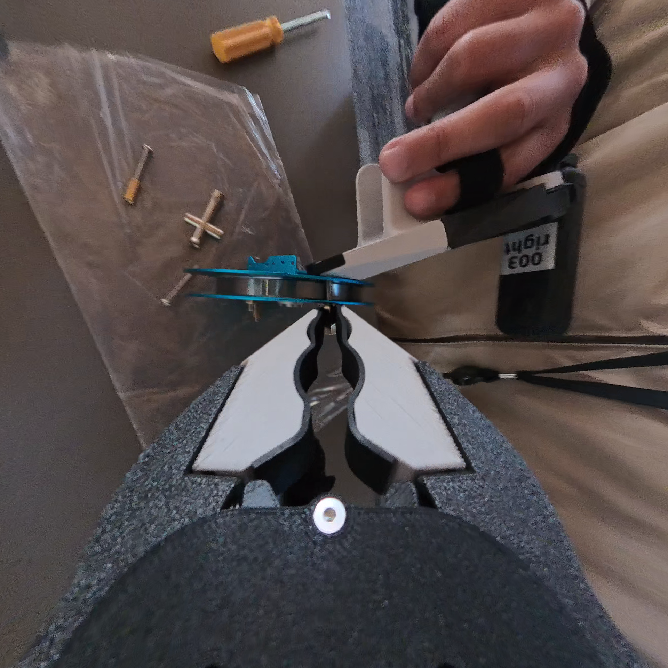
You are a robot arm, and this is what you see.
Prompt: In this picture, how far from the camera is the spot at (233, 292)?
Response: It's roughly 0.147 m from the lens.

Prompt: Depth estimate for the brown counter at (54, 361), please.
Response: I'd say 0.167 m.

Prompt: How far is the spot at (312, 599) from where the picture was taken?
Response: 0.042 m.

